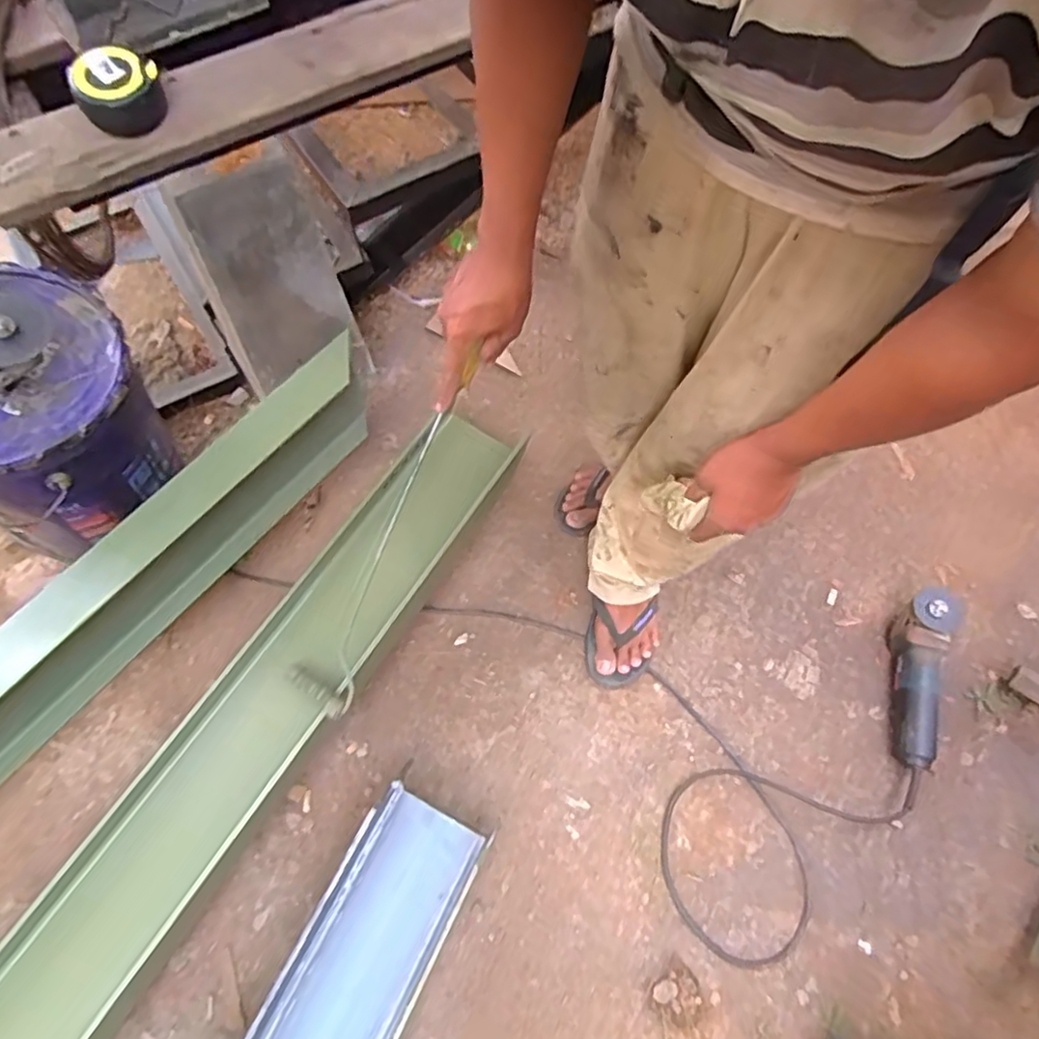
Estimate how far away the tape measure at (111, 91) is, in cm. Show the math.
Opposite edges: (69, 89), (164, 89)
Real span ~ 9.2 cm
Apparent span = 164 - 69 = 95 px
Focal length ~ 660 px
Depth = focal length * real span / apparent span = 660 * 9.2 / 95 = 63.9 cm
